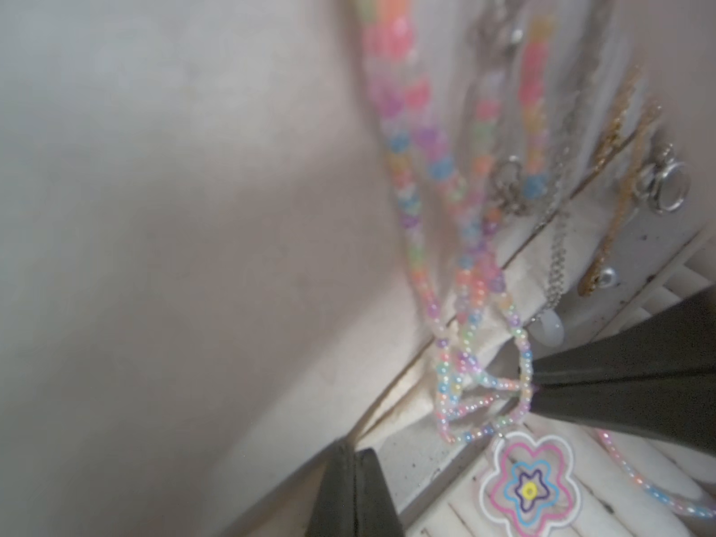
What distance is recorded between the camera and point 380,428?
91 mm

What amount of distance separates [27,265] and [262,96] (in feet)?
0.117

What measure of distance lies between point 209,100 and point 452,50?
0.035m

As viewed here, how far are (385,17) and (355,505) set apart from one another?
85mm

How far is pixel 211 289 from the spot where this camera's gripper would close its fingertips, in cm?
7.1

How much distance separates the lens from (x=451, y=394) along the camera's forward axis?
0.093 meters

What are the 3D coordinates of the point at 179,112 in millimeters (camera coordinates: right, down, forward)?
(-22, -18, 37)

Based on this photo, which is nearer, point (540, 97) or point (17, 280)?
point (17, 280)

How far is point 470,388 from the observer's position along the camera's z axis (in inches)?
3.86

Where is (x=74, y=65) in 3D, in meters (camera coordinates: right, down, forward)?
(-0.031, -0.021, 0.032)

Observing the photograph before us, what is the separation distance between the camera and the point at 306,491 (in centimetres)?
8.7

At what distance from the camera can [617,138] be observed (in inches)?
3.43

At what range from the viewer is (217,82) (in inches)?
1.47

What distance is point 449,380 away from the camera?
91 mm

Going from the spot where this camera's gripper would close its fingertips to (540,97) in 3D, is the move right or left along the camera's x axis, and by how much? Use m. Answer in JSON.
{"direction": "right", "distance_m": 0.037}

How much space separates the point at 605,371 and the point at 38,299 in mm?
110

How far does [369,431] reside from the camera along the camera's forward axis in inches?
3.57

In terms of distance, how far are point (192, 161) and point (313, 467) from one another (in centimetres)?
8.3

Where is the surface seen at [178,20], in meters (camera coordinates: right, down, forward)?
(-0.020, -0.026, 0.034)

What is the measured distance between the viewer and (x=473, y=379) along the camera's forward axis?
9.4 centimetres

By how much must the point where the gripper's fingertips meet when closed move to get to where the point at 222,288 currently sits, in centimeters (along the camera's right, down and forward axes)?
(-1.7, -5.1, -4.5)

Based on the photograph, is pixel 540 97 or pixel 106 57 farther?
pixel 540 97

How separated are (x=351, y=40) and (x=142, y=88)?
0.087 ft
